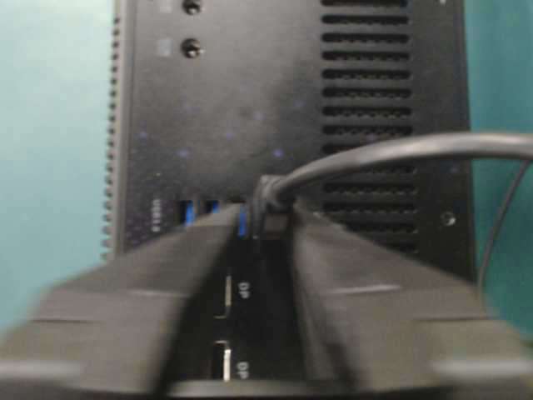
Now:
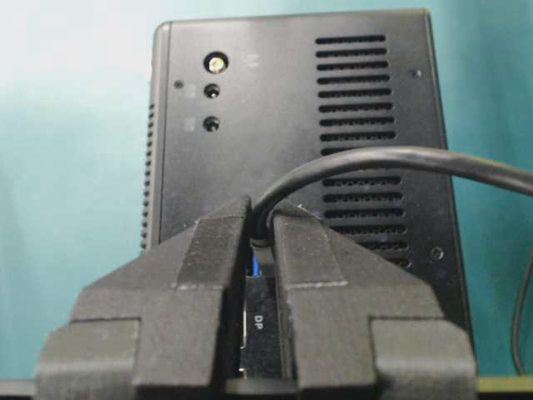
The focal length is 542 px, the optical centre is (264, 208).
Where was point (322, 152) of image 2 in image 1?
[324, 92]
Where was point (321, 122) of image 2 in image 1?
[324, 55]
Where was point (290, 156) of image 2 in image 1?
[285, 94]
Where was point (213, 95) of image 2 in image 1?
[193, 11]
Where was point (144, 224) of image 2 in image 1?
[109, 169]
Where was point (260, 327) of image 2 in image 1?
[245, 295]
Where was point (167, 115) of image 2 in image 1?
[136, 34]
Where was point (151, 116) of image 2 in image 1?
[115, 33]
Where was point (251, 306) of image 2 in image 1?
[236, 272]
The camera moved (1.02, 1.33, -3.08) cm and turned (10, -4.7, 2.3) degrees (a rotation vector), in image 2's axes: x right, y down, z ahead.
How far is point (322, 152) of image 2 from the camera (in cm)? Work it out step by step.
Same point in image 1: (324, 92)
Lens distortion: small
Corrected for the turn = (324, 92) rotated by (-10, 4.7, -2.3) degrees = (365, 184)
Parallax in x = 365 − 322 = 43 px
Pixels from centre = 365 − 264 = 101 px
Depth = (focal length × move right − pixels from centre × move ahead) ÷ parallax = (542 × 1.02 − 101 × (-3.08)) ÷ 43 = (552.84 − (-311.08)) ÷ 43 = 863.92 ÷ 43 = 20.1 cm
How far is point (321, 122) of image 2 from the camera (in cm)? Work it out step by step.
Same point in image 1: (324, 55)
Lens distortion: small
Corrected for the turn = (324, 55) rotated by (-10, 4.7, -2.3) degrees = (363, 149)
Parallax in x = 363 − 321 = 42 px
Pixels from centre = 363 − 264 = 99 px
Depth = (focal length × move right − pixels from centre × move ahead) ÷ parallax = (542 × 1.02 − 99 × (-3.08)) ÷ 42 = (552.84 − (-304.92)) ÷ 42 = 857.76 ÷ 42 = 20.4 cm
